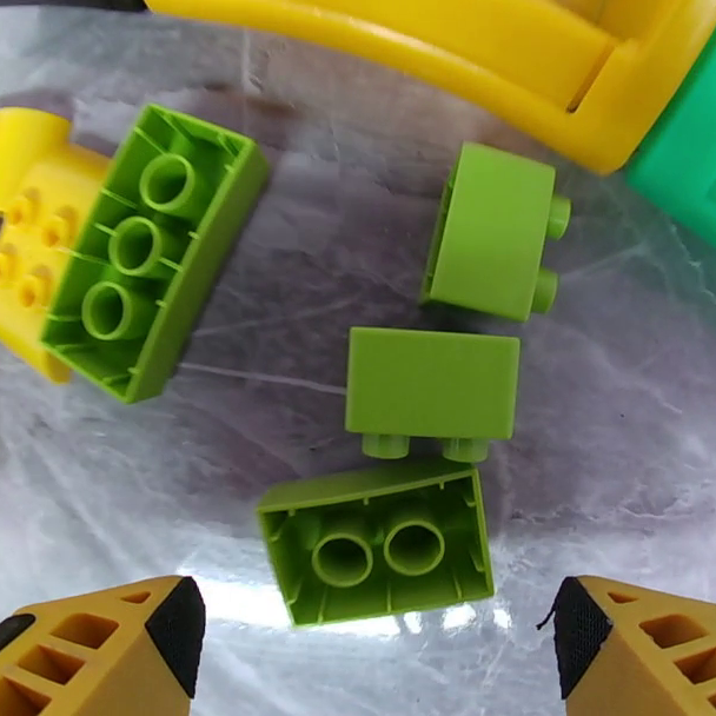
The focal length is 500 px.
In image pixel coordinates, with x growing rightward, does the square green brick at pixel (418, 384) have a smaller x value than the green lego at pixel (186, 180)?
Answer: no
Gripper yanks the green lego at pixel (186, 180) sideways, camera view: which way does it go, left or right?
Answer: right
